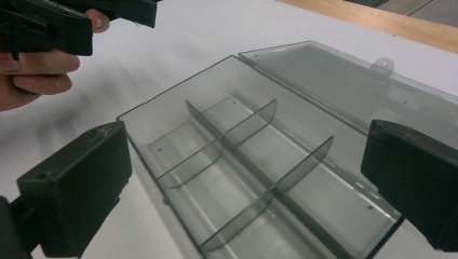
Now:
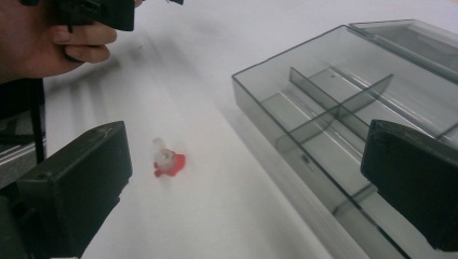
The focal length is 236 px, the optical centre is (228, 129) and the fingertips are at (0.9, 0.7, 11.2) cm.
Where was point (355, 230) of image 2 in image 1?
out of view
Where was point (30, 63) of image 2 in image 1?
out of view
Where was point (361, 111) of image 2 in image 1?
[254, 137]
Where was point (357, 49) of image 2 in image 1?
[249, 76]
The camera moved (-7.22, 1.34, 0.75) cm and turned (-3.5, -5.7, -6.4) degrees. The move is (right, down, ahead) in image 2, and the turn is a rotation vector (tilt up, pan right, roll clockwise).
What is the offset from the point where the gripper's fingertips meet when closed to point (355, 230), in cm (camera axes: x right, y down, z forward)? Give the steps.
In image 1: out of view, so can't triangulate
Depth by eye ≈ 13.1 cm
Right of the camera = (x - centre x) × depth / focal length = (355 - 228) × 13.1 / 236 = 7.0 cm
Down from the camera = (y - centre y) × depth / focal length = (230 - 129) × 13.1 / 236 = 5.6 cm
Offset = (right, down, depth) - fingertips = (7.0, 5.6, 13.1) - (0.9, 0.7, 11.2) = (6.1, 4.9, 1.9) cm
Between the fingers? no
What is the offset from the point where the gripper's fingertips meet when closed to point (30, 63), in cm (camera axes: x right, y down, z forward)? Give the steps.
In image 1: out of view, so can't triangulate
Depth by eye ≈ 23.9 cm
Right of the camera ≈ -20.3 cm
Down from the camera ≈ -6.8 cm
Offset = (right, down, depth) - fingertips = (-20.3, -6.8, 23.9) - (0.9, 0.7, 11.2) = (-21.2, -7.5, 12.7) cm
Between the fingers? no
